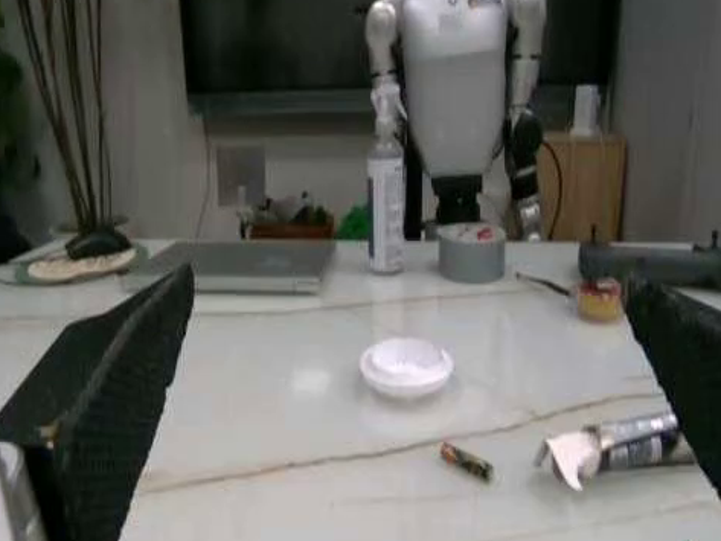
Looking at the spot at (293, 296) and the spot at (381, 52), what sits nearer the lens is the spot at (293, 296).
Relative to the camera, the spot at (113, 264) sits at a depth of 847 mm.
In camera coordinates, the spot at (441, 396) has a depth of 484 mm.
